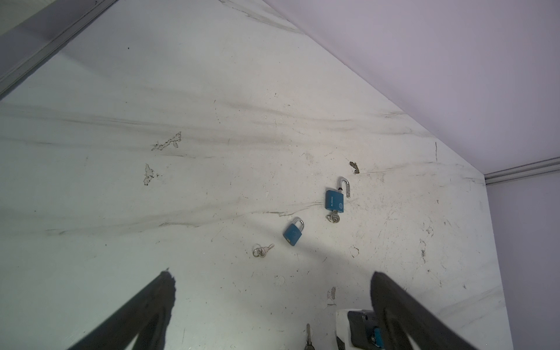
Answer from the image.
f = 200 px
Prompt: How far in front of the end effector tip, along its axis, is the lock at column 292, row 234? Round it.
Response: about 19 centimeters

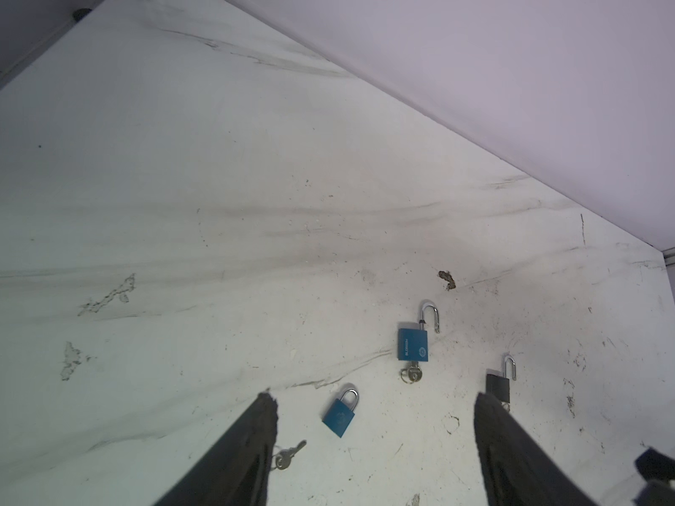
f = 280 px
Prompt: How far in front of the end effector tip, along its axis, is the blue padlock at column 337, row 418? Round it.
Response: about 12 centimeters

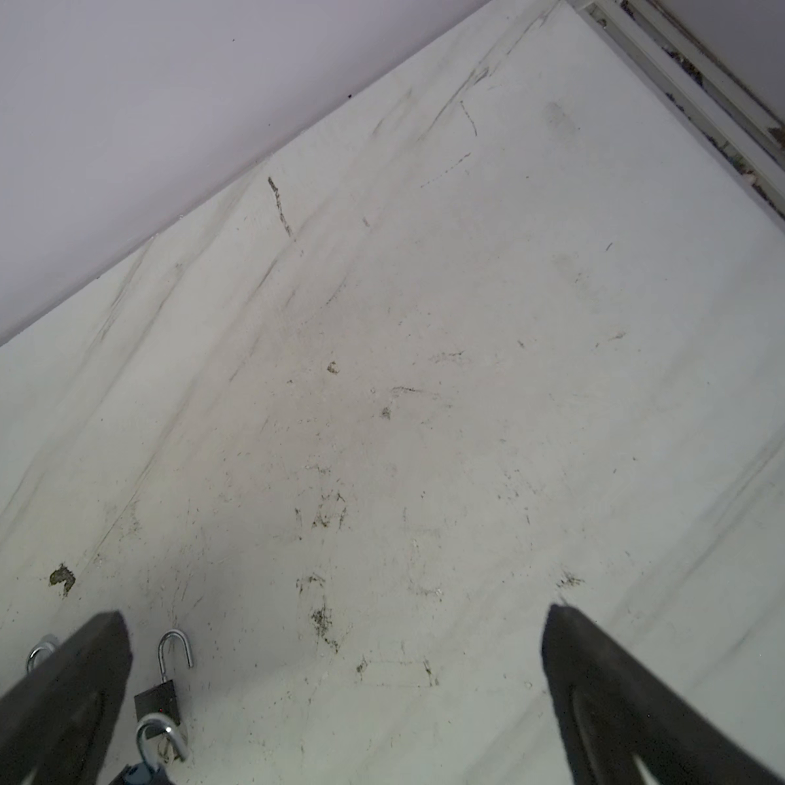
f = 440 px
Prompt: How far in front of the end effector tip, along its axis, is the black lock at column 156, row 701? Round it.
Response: about 13 centimeters

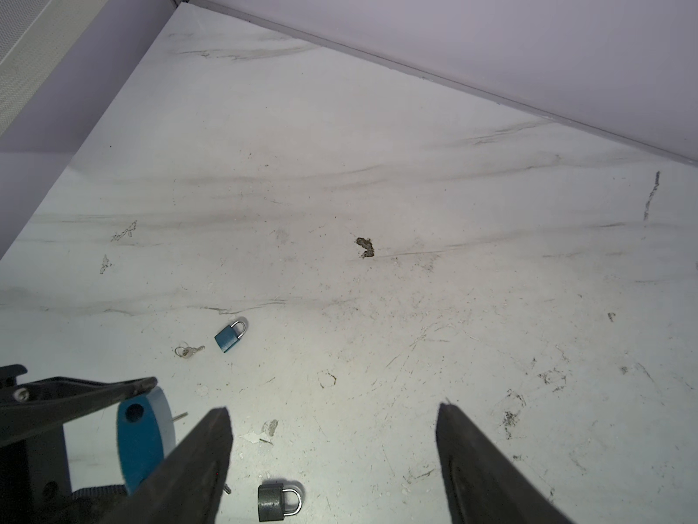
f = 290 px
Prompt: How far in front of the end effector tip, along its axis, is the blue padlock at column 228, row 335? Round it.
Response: about 24 centimeters

